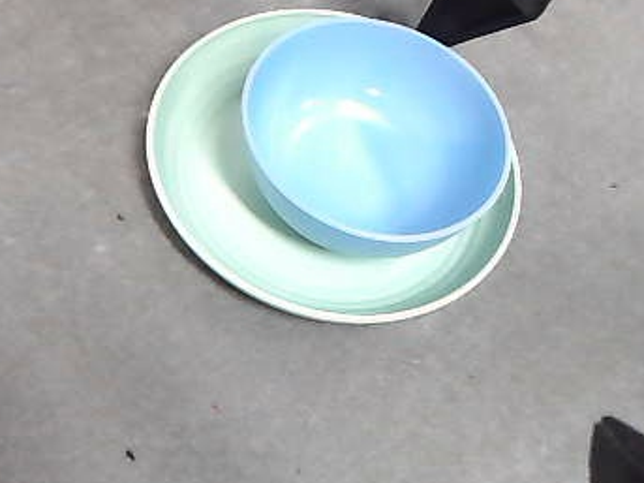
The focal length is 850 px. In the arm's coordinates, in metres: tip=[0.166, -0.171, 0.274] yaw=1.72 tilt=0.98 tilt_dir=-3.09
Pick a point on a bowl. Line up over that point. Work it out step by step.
Bowl: pixel (374, 128)
Where the gripper would land: below the image
Gap right in the image ≈ 0.083 m
Gap up in the image ≈ 0.277 m
Image right, in the arm's axes = (cos(yaw), sin(yaw)) = (cos(1.72), sin(1.72)) = (-0.149, 0.989)
Image up, in the arm's axes = (-sin(yaw), cos(yaw)) = (-0.989, -0.149)
Move = gap right × image right + gap up × image up = 0.083 × (-0.149, 0.989) + 0.277 × (-0.989, -0.149) = (-0.286, 0.041) m
Target = tip + move = (0.166, -0.171) + (-0.286, 0.041) = (-0.120, -0.130) m
Length of the move = √((-0.286)² + 0.041²) = 0.289 m
Lined up before moving (within 0.02 m)? 0.289 ≥ 0.02, so no
